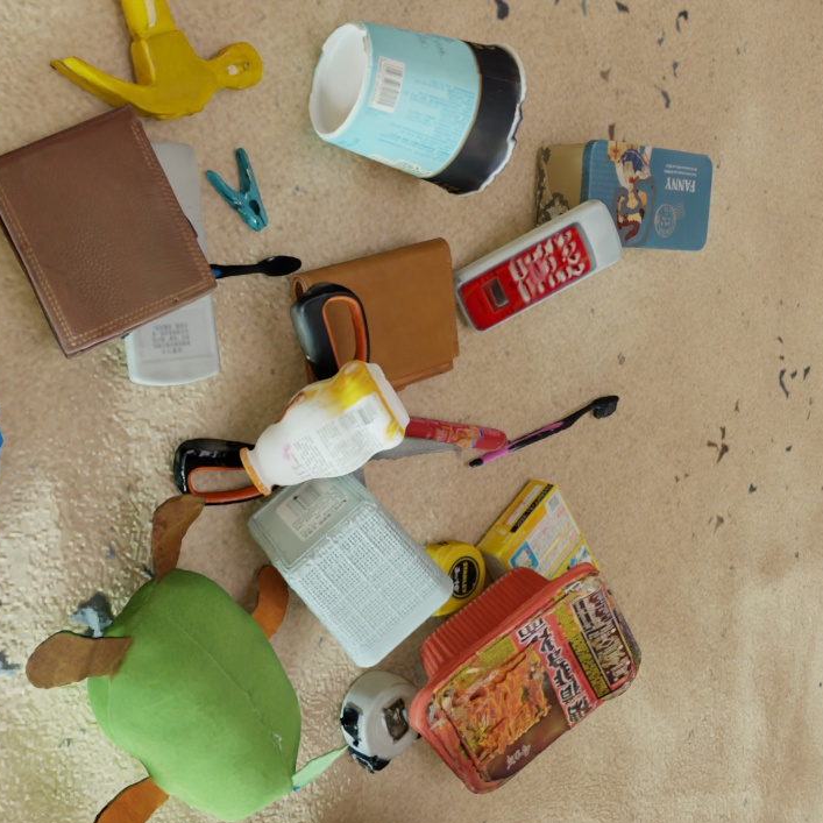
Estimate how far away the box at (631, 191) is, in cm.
91.7
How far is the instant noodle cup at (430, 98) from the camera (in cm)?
73.6
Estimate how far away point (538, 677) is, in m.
0.82
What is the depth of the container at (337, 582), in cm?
73.9
